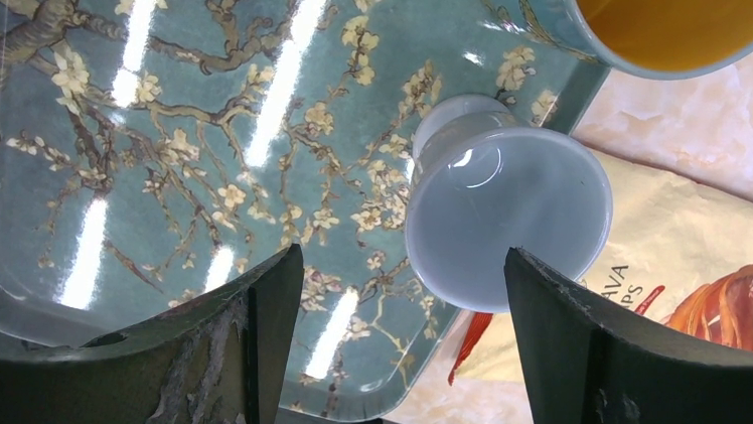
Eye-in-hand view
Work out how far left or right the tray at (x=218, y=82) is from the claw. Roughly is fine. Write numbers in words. ten centimetres left
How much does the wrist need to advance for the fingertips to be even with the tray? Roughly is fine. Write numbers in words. twelve centimetres
